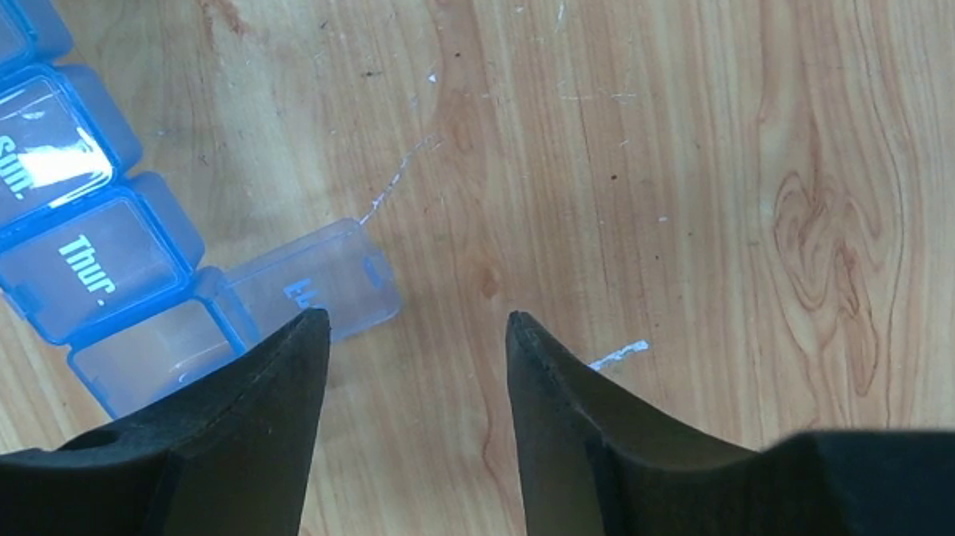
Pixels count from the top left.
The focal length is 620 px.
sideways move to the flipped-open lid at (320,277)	left 27 mm
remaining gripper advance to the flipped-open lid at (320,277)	22 mm
